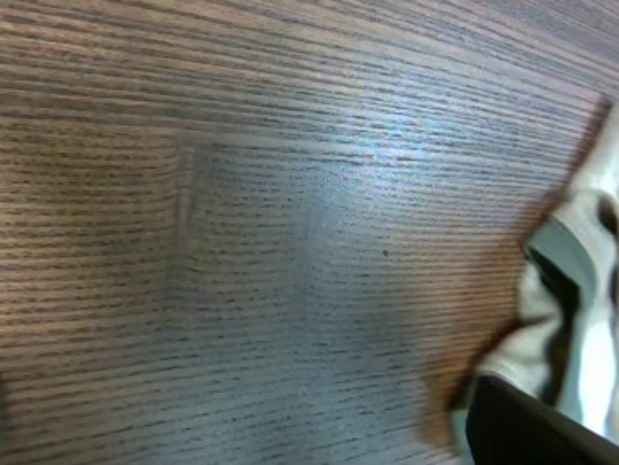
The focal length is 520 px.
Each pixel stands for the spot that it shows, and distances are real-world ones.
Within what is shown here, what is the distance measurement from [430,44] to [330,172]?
0.156ft

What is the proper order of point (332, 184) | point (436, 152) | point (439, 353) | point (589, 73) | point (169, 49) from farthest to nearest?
point (589, 73)
point (439, 353)
point (436, 152)
point (332, 184)
point (169, 49)

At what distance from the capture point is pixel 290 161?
0.412 ft

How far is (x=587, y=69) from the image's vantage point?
199mm

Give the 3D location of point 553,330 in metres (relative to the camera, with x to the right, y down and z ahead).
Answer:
(0.087, 0.035, 0.202)

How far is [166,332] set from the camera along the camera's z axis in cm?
11.4

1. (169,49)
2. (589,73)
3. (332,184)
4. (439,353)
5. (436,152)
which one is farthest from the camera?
(589,73)

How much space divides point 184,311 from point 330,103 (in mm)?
61

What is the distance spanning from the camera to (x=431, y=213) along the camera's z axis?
0.531ft

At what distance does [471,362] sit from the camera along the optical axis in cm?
19.2

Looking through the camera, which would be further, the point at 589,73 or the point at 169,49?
the point at 589,73

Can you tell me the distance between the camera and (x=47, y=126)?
90 mm

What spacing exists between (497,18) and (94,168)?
0.128m

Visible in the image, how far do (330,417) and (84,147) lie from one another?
0.103 meters

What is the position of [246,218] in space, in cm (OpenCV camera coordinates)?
(-1.5, -0.3, 12.1)

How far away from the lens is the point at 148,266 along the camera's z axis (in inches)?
4.26

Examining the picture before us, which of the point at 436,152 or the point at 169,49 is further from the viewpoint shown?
the point at 436,152

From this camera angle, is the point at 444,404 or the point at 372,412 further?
the point at 444,404

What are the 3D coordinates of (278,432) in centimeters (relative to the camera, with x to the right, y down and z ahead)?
(-0.9, 5.4, 14.2)

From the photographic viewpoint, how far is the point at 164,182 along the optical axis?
0.106 metres

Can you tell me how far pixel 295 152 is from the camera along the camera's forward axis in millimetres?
126

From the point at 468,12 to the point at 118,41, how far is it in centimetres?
10.4

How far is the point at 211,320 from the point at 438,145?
0.084 meters
